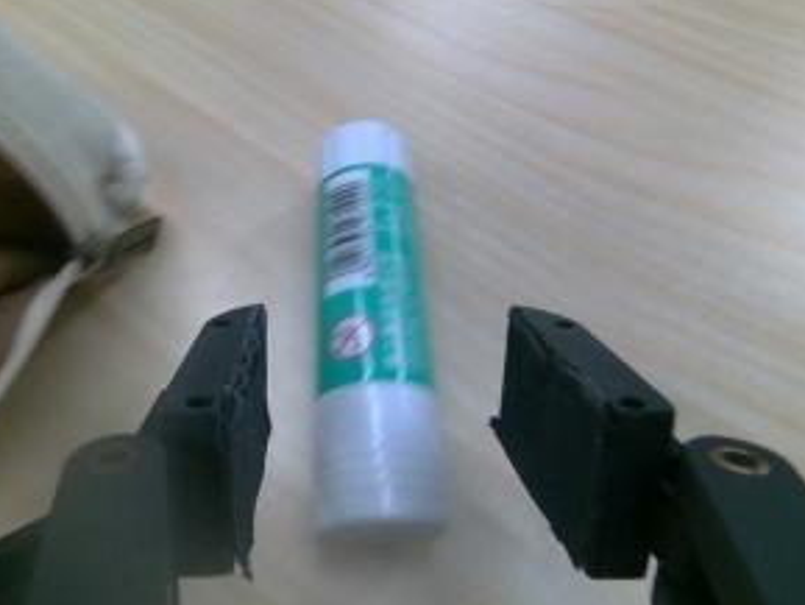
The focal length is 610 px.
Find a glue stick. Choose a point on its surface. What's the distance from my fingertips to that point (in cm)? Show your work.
Where the fingertips would meet: at (381, 352), depth ≈ 11.2 cm
Glue stick: at (380, 461), depth ≈ 11.0 cm
Forward = object depth − fingertip depth = 11.0 − 11.2 = -0.2 cm
Right of the fingertips ≈ 0.0 cm
Down from the fingertips ≈ 2.0 cm
Total distance = √(forward² + right² + down²) = √((-0.2)² + 0.0² + 2.0²) = 2.0 cm
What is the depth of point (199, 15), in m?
0.218
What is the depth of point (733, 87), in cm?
19.0
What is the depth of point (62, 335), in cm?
15.6
